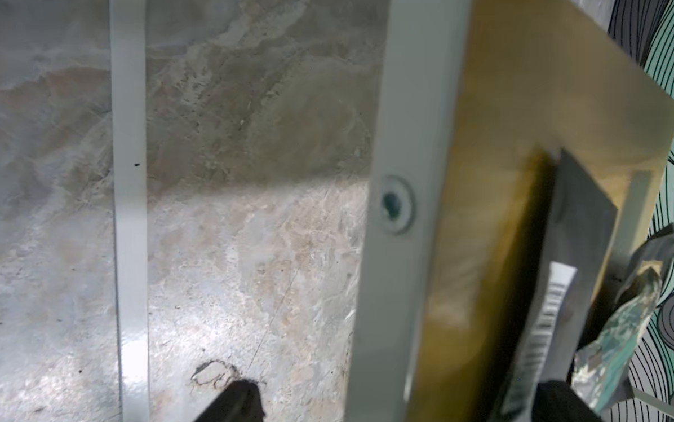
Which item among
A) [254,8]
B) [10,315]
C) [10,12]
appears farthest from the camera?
[254,8]

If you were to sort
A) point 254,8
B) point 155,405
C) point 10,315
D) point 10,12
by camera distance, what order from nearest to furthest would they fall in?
point 10,12, point 10,315, point 254,8, point 155,405

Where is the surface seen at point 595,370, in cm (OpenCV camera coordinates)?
(11.0, 6.3, 14.9)

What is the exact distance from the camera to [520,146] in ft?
0.200

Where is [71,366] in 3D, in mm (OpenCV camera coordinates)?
(-112, 62, 190)

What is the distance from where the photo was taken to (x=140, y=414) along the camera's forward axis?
21.5 cm

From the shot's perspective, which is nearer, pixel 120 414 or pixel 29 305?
pixel 29 305

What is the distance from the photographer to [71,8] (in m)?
0.152

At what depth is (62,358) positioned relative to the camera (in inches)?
7.33

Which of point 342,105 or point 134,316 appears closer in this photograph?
point 134,316

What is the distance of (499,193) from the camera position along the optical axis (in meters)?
0.060

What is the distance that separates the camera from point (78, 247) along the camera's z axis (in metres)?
0.177

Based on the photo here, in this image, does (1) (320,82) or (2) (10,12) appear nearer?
(2) (10,12)

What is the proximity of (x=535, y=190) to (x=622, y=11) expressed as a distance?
783mm

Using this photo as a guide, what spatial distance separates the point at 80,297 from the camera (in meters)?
0.184

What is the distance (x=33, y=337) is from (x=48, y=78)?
9.6cm

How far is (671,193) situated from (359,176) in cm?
64.0

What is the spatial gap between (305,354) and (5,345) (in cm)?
16.0

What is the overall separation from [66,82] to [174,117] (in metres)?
0.038

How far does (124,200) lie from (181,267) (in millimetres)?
43

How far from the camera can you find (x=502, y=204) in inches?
2.44

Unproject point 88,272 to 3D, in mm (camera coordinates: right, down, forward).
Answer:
(-102, 23, 182)

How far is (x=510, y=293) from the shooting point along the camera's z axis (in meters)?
0.074
